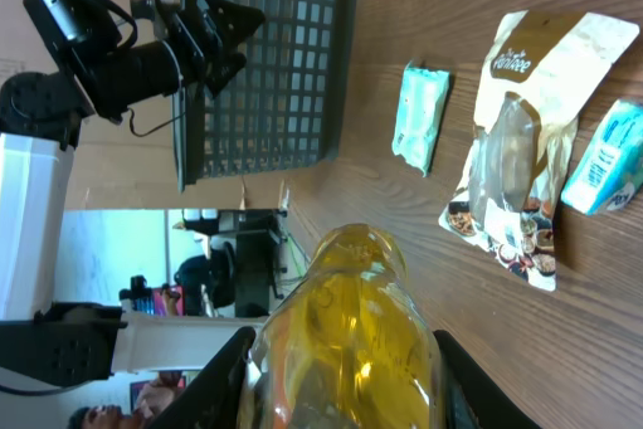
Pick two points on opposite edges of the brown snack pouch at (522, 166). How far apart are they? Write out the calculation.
Physical span ≈ 20.5 cm
Edge pixels: (494, 254), (572, 14)
Span in pixels = √((572 − 494)² + (254 − 14)²) = 252 px
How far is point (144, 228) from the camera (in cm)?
409.9
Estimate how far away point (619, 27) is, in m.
0.273
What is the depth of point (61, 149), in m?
0.411
